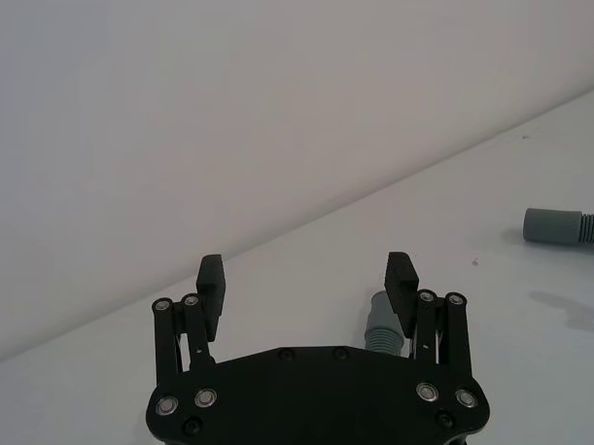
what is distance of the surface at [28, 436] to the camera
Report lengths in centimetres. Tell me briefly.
The surface at [28, 436] is at a depth of 23 centimetres.
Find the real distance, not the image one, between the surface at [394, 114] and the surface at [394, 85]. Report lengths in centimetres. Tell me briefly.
The distance of the surface at [394, 114] from the surface at [394, 85] is about 3 centimetres.
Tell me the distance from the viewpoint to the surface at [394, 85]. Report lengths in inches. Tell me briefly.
From the lens, the surface at [394, 85] is about 16 inches away.
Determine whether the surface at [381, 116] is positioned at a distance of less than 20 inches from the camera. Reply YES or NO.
YES
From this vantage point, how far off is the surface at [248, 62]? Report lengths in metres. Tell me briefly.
The surface at [248, 62] appears at a camera distance of 0.32 metres.
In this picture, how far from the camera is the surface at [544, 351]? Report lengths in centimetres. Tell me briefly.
The camera is separated from the surface at [544, 351] by 24 centimetres.
